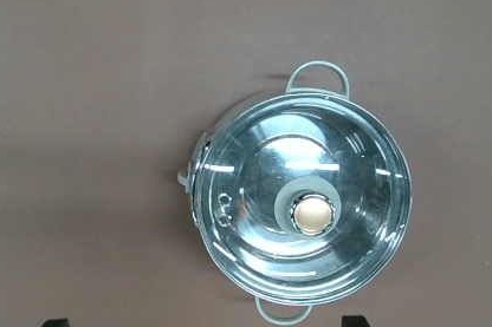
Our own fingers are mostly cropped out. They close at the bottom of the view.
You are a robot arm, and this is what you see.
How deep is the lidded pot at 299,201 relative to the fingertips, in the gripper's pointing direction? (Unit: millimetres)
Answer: 290 millimetres
